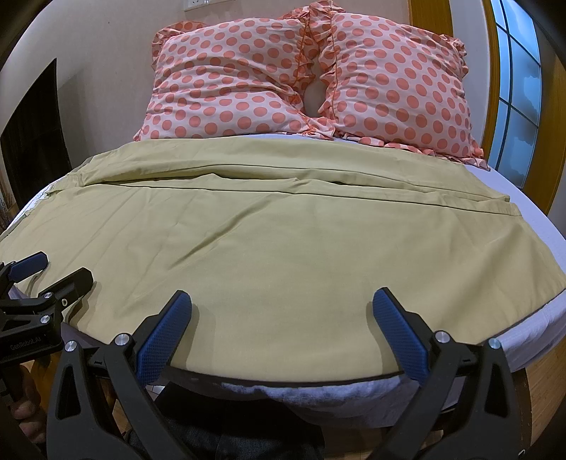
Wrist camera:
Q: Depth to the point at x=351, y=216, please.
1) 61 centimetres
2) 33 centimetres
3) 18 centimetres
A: 3
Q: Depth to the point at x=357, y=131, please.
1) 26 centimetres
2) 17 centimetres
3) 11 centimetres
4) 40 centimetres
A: 4
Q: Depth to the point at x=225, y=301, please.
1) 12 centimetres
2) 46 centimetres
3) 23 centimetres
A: 1
